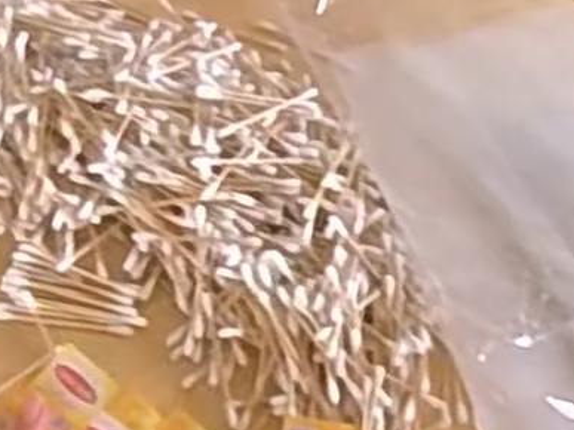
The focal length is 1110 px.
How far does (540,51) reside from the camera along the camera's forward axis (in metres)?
0.67

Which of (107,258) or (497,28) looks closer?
(107,258)

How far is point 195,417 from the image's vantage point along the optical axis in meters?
0.56

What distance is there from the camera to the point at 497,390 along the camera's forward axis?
1.792ft

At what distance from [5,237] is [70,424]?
11.2cm

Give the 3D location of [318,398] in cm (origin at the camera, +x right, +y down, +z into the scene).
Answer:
(1.6, 9.1, 55.2)

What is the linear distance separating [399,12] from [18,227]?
272 millimetres

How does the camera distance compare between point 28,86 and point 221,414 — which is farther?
point 28,86

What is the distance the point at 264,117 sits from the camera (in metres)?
0.62

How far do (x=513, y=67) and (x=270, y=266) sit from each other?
0.21 m

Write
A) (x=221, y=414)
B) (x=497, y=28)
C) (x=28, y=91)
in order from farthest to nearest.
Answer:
1. (x=497, y=28)
2. (x=28, y=91)
3. (x=221, y=414)

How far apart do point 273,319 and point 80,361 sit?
0.327 ft

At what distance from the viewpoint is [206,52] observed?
2.150 ft

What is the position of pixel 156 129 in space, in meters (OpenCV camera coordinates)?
(-0.070, -0.046, 0.600)

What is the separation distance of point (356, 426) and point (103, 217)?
0.17 meters

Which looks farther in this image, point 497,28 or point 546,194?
point 497,28

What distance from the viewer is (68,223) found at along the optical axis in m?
0.59

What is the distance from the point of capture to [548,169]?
2.027 ft

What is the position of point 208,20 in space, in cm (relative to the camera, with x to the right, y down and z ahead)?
(-4.9, -12.2, 69.6)

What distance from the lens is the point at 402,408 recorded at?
0.56 m

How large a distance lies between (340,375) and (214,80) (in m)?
0.18

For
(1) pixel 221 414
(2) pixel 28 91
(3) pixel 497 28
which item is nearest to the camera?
(1) pixel 221 414

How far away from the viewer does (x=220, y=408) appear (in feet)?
1.84
